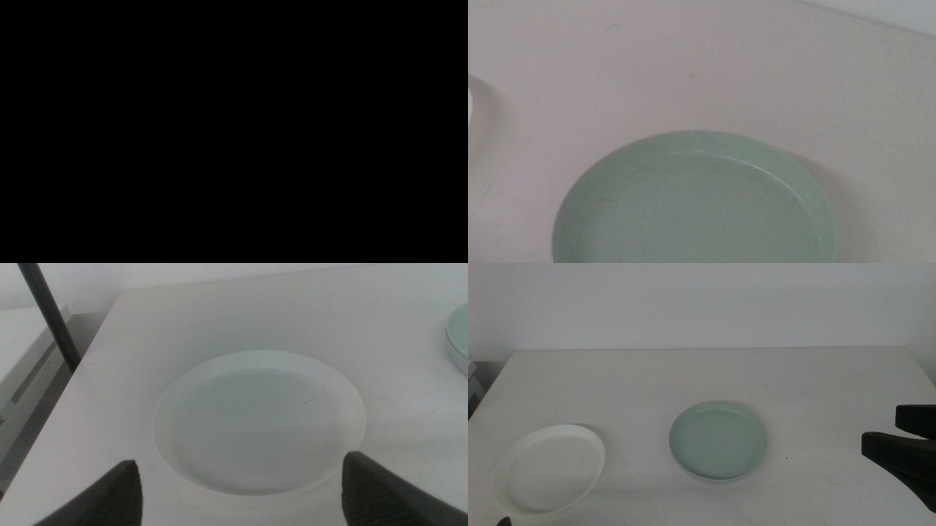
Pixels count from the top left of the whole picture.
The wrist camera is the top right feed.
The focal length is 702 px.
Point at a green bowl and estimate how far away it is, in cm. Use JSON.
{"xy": [695, 241], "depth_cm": 47.5}
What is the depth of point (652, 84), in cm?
60.1
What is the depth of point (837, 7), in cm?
65.6
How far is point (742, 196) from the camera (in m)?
0.497
